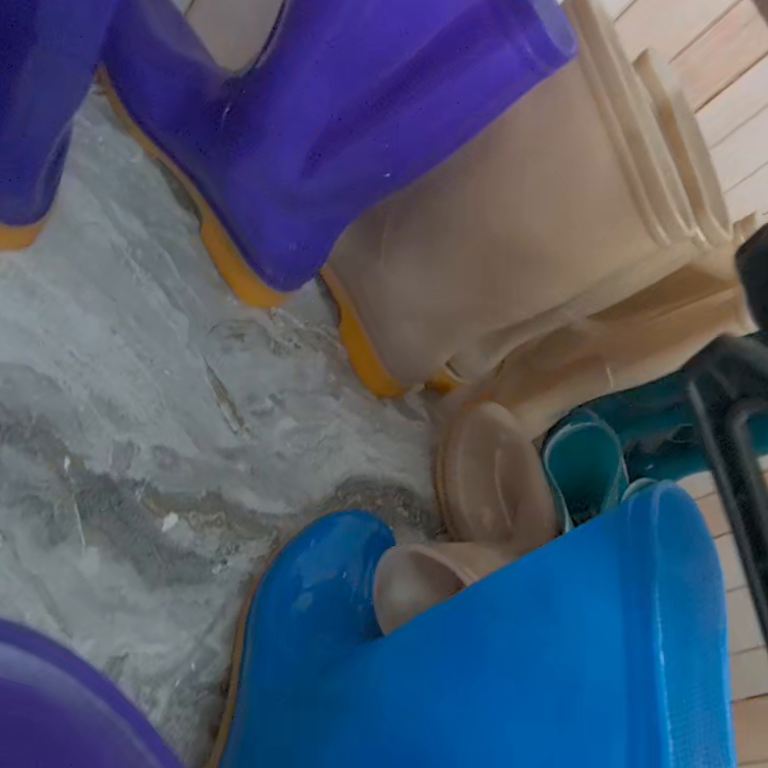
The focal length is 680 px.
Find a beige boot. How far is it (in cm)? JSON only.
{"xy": [554, 211], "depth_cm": 41.6}
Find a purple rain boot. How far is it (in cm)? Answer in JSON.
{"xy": [419, 33], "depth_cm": 34.4}
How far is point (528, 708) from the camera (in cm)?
22.7
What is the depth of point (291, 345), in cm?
50.8
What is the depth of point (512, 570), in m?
0.27
